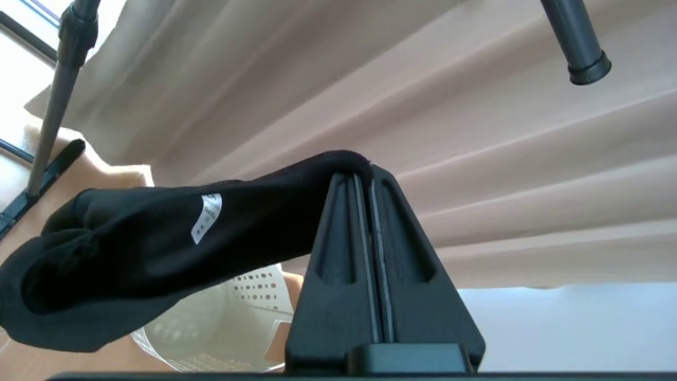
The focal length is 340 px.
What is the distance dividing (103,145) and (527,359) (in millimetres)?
1253

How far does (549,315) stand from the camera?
825mm

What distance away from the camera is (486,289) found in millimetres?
968

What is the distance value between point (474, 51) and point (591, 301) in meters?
0.67

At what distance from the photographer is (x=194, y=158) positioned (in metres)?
0.87

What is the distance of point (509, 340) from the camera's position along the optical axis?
33.55 inches

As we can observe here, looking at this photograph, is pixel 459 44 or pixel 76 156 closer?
pixel 459 44

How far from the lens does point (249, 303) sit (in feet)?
3.69

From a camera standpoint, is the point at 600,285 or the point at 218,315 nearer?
the point at 600,285

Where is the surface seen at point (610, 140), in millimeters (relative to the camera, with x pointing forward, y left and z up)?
(489, -394, 74)

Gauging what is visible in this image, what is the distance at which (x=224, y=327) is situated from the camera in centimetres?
113.9

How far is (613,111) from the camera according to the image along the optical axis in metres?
0.44

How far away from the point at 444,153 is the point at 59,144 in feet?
3.50

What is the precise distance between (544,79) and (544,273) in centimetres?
55.6

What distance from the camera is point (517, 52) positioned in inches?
18.74

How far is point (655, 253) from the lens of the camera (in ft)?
2.21

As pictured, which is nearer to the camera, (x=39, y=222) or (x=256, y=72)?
(x=256, y=72)

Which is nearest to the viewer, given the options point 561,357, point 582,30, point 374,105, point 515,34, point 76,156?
point 582,30

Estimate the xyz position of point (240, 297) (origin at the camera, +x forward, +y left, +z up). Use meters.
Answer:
(1.153, 0.329, -0.360)

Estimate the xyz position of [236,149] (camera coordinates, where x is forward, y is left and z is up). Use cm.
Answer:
(74.7, 22.2, 9.2)

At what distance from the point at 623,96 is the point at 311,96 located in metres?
0.43

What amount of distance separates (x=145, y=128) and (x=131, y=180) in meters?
0.34

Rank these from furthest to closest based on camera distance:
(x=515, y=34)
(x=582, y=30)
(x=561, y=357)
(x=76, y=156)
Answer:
(x=76, y=156), (x=561, y=357), (x=515, y=34), (x=582, y=30)
